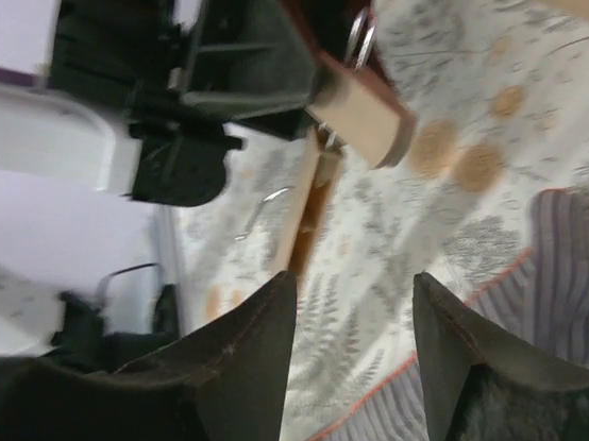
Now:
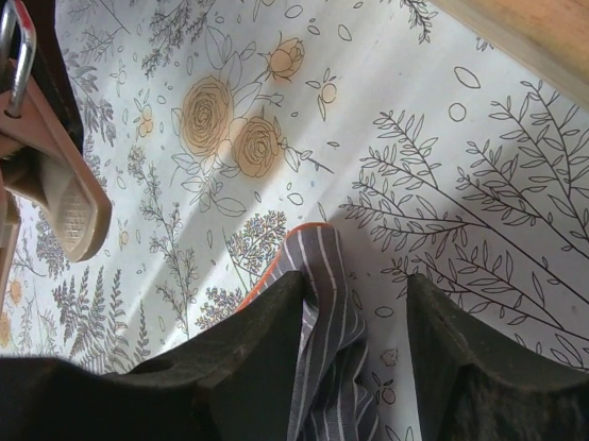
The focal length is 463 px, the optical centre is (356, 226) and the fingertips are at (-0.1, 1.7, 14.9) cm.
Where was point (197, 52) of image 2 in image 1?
[428, 104]
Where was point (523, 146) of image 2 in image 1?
out of view
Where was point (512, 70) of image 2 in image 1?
out of view
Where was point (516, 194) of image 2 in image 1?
out of view
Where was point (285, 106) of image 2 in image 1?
[505, 135]
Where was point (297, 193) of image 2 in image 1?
[514, 200]
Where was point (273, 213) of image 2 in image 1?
[490, 217]
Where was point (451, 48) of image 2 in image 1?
out of view
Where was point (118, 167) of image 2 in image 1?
[345, 194]
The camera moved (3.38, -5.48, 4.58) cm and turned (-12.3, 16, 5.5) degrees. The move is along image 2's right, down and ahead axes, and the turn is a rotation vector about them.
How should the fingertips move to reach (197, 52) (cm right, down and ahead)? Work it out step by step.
In image 1: (428, 104)
Lens distortion: small
Without the rotation = (428, 104) rotated by (12.3, -16, -5.5) degrees = (280, -11)
Shift in x = 280 - 197 = 83 px
Pixels from centre = 280 - 356 = -76 px
Depth = (focal length * move right - pixels from centre * move ahead) / shift = (463 * 3.38 - (-76) * 4.58) / 83 = (1564.94 - (-348.08)) / 83 = 1913.02 / 83 = 23.0 cm
Right of the camera = (x - centre x) * depth / focal length = (197 - 356) * 23.0 / 463 = -7.9 cm
Down from the camera = (y - centre y) * depth / focal length = (52 - 226) * 23.0 / 463 = -8.6 cm
From the fingertips = (right, down, depth) - fingertips = (-7.9, -8.6, 23.0) - (-0.1, 1.7, 14.9) = (-7.8, -10.3, 8.1) cm
Between the fingers? no
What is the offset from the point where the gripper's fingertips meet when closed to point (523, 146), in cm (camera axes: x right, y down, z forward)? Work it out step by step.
In image 1: out of view, so can't triangulate
Depth ~ 13.9 cm
Right of the camera = (x - centre x) * depth / focal length = (523 - 356) * 13.9 / 463 = 5.0 cm
Down from the camera = (y - centre y) * depth / focal length = (146 - 226) * 13.9 / 463 = -2.4 cm
From the fingertips = (right, down, depth) - fingertips = (5.0, -2.4, 13.9) - (-0.1, 1.7, 14.9) = (5.1, -4.1, -1.0) cm
Between the fingers? no
